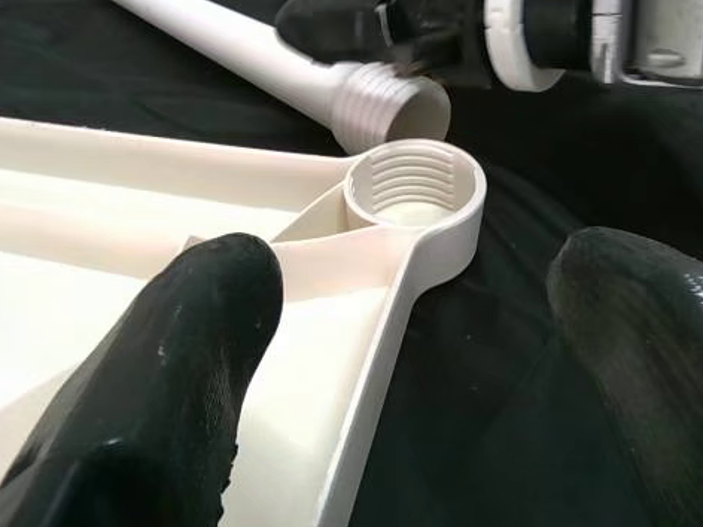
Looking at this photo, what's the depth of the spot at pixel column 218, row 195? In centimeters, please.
Somewhere near 25.5cm.
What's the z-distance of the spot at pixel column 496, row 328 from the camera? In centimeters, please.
About 20.5cm from the camera.
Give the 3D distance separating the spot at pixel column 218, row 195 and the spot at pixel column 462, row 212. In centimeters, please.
That's roughly 11.0cm.
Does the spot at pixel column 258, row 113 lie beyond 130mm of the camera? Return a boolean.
true
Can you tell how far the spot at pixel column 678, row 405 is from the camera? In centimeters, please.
Looks like 6.8cm.
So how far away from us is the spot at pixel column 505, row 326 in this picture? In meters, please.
Roughly 0.205m.
